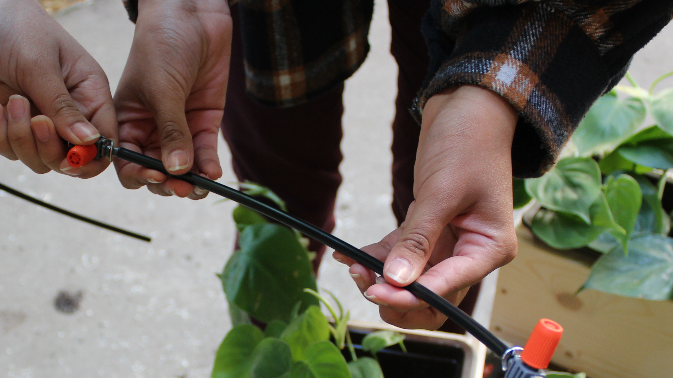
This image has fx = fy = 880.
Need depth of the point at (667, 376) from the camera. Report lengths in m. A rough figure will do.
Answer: 0.85 m
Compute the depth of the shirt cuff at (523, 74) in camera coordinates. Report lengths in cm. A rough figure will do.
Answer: 58 cm
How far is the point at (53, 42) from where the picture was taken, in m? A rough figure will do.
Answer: 0.65 m
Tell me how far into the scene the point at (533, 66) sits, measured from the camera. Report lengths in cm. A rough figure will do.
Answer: 58 cm
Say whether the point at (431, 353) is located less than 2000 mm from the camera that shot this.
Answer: Yes
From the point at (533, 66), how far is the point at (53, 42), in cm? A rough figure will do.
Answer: 34 cm
